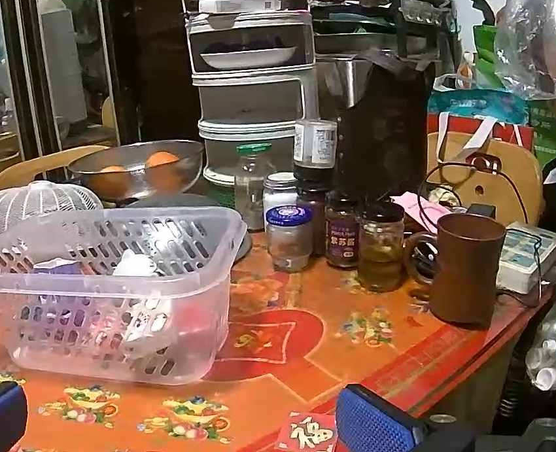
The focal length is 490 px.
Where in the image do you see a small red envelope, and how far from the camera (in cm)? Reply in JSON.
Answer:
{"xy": [307, 434], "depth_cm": 39.9}

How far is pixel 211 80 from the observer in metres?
0.860

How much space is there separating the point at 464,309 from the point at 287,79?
50.3 cm

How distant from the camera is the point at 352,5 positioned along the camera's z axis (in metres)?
1.179

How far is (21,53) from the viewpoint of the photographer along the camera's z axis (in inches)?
48.94

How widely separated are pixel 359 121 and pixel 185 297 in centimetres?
43.5

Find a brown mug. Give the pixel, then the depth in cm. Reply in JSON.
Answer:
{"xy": [466, 267], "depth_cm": 52.7}

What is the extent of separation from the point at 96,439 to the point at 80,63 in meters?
1.313

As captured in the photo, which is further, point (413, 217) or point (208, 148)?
point (208, 148)

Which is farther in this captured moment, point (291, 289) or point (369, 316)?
point (291, 289)

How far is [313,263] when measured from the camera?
0.711 meters

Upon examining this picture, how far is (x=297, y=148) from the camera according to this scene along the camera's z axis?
735 millimetres

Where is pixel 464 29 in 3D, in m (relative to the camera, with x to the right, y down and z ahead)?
(0.588, -0.597, 1.333)

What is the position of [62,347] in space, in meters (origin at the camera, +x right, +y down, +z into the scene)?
(-0.218, 0.123, 0.451)

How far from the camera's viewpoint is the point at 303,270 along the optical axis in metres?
0.694

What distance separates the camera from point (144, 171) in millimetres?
950

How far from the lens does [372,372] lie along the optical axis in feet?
1.563

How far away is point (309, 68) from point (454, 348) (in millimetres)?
570

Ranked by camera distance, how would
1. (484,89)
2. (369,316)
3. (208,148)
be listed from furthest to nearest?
(484,89) > (208,148) > (369,316)
